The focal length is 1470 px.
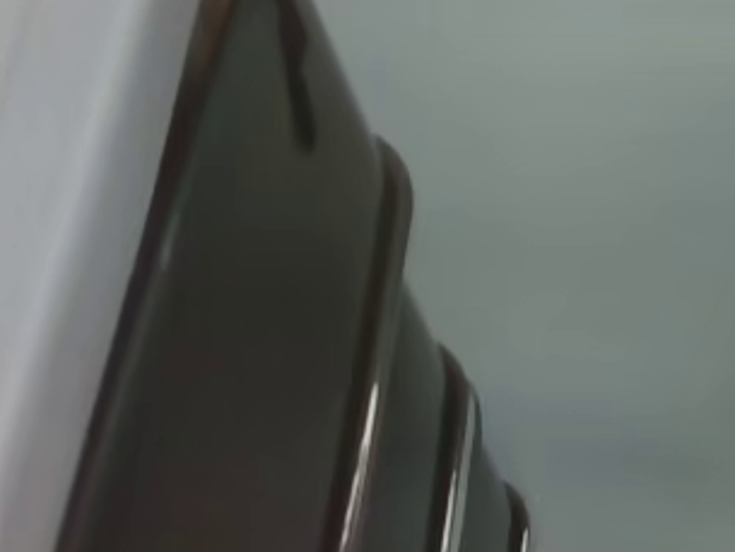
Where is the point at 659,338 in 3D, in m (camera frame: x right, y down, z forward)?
(0.091, 0.020, 0.455)

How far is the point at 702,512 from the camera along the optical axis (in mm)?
429

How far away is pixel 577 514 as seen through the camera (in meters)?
0.441

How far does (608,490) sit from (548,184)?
111 millimetres

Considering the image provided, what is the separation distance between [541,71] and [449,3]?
0.161ft

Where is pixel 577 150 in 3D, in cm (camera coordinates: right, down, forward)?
(7.2, -4.3, 50.0)

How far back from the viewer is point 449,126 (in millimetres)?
522

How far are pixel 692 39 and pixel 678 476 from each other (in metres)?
0.164

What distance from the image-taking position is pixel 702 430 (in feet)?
1.437

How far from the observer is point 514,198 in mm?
497

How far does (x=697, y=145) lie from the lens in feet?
1.598

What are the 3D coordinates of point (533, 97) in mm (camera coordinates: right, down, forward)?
(59, -63, 517)

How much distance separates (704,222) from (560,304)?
5.4 cm

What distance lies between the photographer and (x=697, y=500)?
431 millimetres

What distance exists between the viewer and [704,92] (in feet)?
1.637

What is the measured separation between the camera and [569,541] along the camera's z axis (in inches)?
17.29
